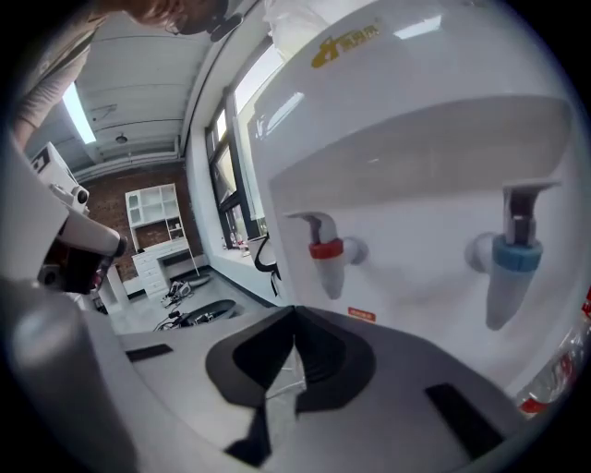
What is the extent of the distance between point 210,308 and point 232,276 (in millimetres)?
465

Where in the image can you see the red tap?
(324, 252)

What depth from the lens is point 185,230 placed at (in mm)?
2355

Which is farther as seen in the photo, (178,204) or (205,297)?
(178,204)

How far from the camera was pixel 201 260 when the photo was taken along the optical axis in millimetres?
2559

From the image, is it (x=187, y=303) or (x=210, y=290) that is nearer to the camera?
(x=187, y=303)

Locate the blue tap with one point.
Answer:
(511, 265)

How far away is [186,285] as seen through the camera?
153.2 centimetres

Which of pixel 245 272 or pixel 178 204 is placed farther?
pixel 178 204

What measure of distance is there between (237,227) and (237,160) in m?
0.914

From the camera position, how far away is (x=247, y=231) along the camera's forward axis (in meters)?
1.429

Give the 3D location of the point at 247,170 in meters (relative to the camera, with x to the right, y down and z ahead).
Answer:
(-0.542, -0.712, 1.353)

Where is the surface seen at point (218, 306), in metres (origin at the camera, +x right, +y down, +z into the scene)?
(-0.762, 0.663, 1.152)

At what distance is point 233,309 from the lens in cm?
102.2

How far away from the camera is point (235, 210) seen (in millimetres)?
1803

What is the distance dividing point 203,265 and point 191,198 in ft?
4.584

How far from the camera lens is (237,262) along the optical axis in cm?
123.9

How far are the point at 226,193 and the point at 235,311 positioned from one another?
1601 millimetres

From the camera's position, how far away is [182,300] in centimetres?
136.2
